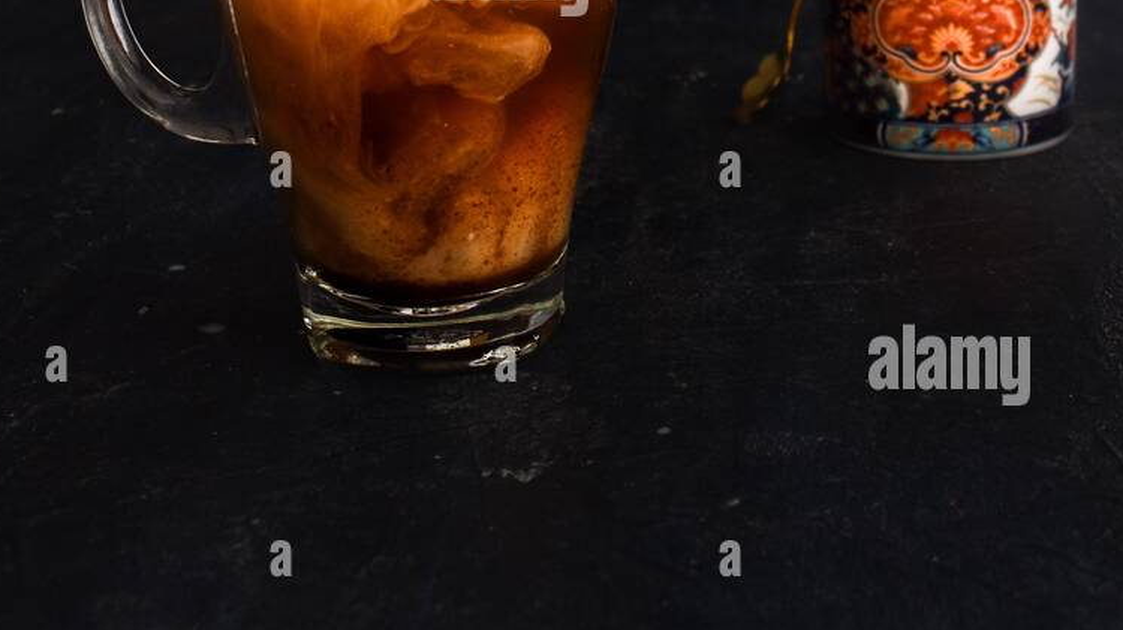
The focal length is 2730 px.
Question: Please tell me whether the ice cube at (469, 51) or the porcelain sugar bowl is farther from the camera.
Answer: When the ice cube at (469, 51) and the porcelain sugar bowl are compared by camera distance, the farther is the porcelain sugar bowl.

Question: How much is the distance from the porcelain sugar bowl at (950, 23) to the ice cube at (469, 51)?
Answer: Going straight from the porcelain sugar bowl at (950, 23) to the ice cube at (469, 51) covers 19.1cm.

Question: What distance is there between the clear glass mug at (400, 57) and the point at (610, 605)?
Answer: Taking depth into account, the clear glass mug at (400, 57) and the point at (610, 605) are 11.6cm apart.

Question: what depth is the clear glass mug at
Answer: The clear glass mug is at a depth of 50.2cm.

